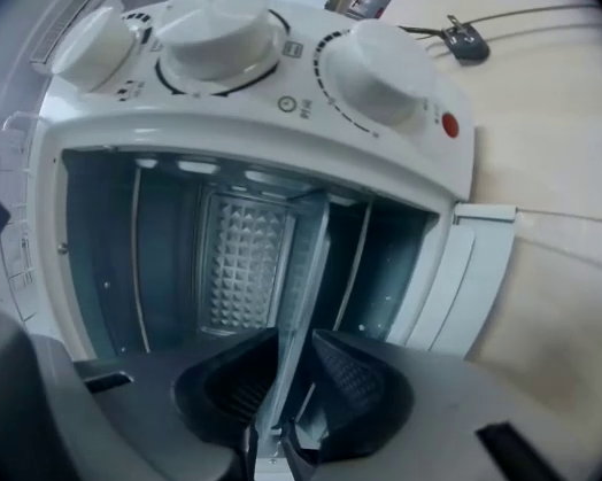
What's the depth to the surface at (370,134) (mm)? 56 millimetres
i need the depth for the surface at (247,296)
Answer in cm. 31.3 centimetres
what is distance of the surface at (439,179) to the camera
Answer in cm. 6.5 centimetres
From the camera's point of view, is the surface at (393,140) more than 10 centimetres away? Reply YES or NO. NO
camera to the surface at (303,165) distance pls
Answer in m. 0.063 metres
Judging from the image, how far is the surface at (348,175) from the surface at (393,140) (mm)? 23 millimetres
